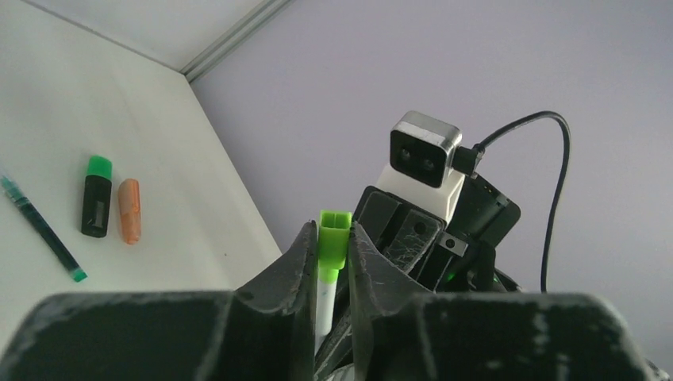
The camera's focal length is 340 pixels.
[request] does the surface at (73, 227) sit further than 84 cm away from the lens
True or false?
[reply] False.
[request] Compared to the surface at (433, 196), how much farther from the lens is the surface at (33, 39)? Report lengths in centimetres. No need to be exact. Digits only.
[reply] 21
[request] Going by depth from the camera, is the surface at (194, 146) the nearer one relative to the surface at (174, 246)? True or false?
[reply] False.
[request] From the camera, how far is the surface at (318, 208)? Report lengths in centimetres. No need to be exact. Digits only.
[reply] 74
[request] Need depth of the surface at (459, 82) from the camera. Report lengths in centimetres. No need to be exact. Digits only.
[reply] 67
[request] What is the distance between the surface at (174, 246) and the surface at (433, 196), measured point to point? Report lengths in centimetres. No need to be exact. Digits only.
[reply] 37
